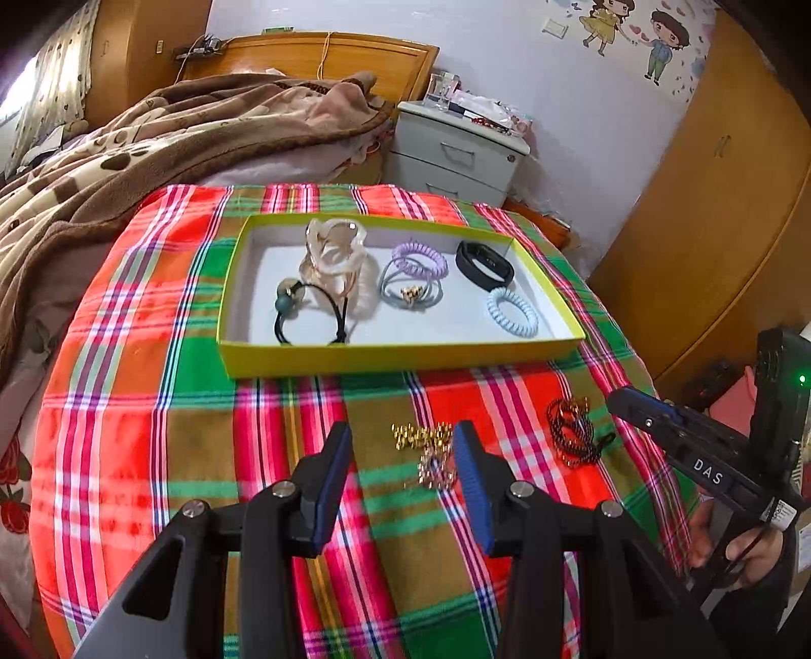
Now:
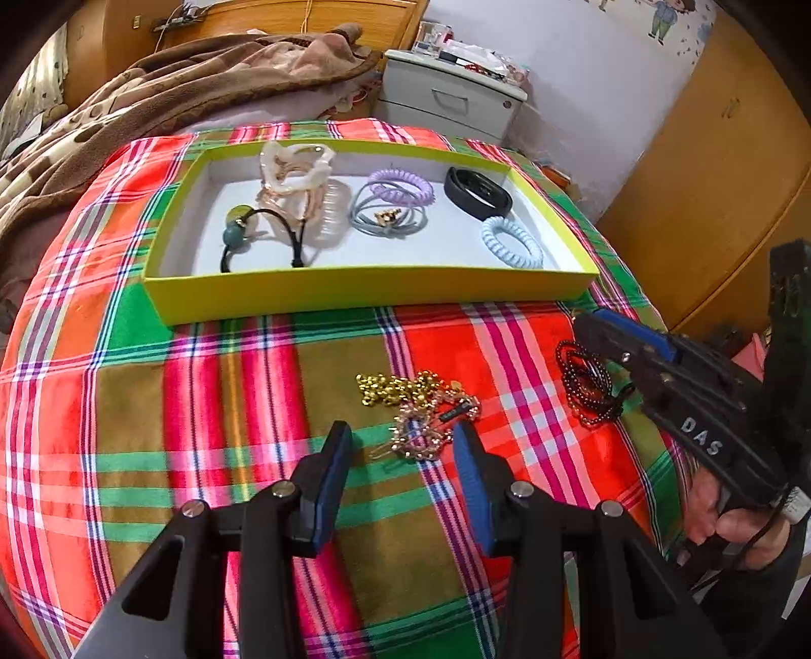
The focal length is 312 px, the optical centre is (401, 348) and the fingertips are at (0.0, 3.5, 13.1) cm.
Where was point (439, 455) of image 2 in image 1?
[453, 487]
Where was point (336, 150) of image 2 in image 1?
[366, 227]
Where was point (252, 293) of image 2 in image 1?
[310, 360]
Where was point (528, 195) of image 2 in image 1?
[527, 264]
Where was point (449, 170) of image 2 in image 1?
[460, 244]
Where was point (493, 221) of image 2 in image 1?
[497, 293]
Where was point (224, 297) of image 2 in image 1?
[285, 362]
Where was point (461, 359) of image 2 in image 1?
[470, 413]
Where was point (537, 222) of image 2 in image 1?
[535, 289]
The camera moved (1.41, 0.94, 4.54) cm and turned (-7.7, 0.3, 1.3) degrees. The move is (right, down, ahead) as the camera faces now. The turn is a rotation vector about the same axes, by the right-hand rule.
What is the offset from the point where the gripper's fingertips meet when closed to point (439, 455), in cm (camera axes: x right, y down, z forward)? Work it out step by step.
Same point in image 1: (453, 487)
Lens distortion: too large to triangulate
Depth by eye ≈ 13.1 cm
Right of the camera ≈ 1.7 cm
Down from the camera ≈ 4.7 cm
Offset = (right, down, depth) - fingertips = (1.7, 4.7, 13.1) - (0.0, 3.5, 13.1) = (1.7, 1.2, 0.0) cm
Between the fingers? maybe
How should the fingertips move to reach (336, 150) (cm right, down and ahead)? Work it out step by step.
Same point in image 1: (366, 227)
Lens distortion: too large to triangulate
Depth by eye ≈ 21.0 cm
Right of the camera ≈ -5.2 cm
Down from the camera ≈ -15.9 cm
Offset = (right, down, depth) - fingertips = (-5.2, -15.9, 21.0) - (0.0, 3.5, 13.1) = (-5.2, -19.4, 7.9) cm
Between the fingers? no
